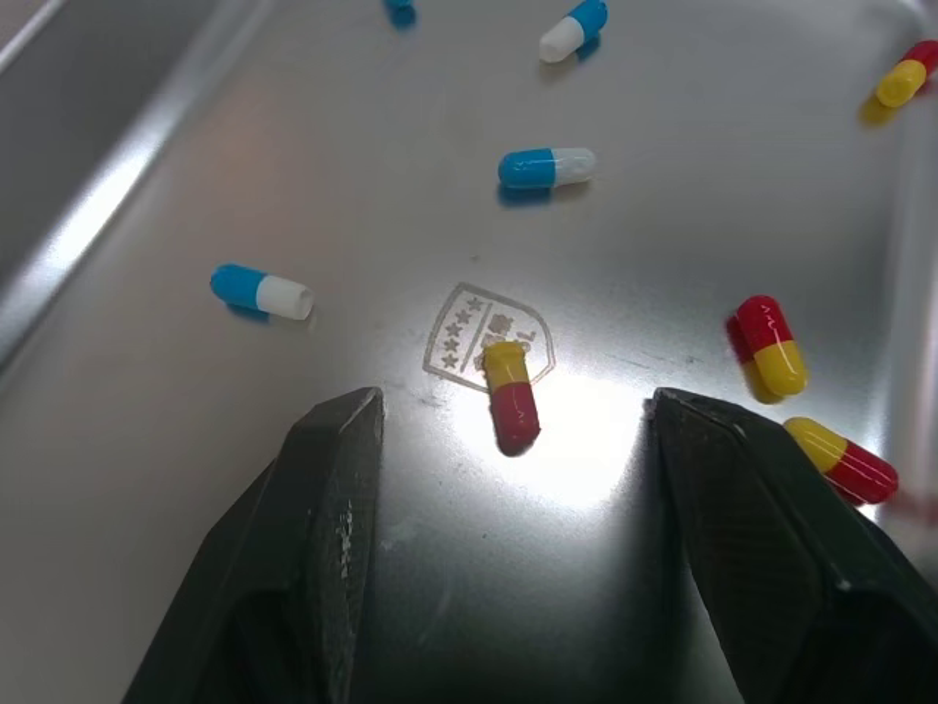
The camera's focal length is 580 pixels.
[request] If x-coordinates increased from the right edge toward the left edge, would the red-and-yellow capsule at pixel (506,373) have a higher x-coordinate than the blue-white capsule at pixel (242,286)?
[reply] no
[request] Rotate the picture 270 degrees clockwise. Does the blue-white capsule at pixel (242,286) end up below or above the blue-and-white capsule at pixel (535,167)?
[reply] below
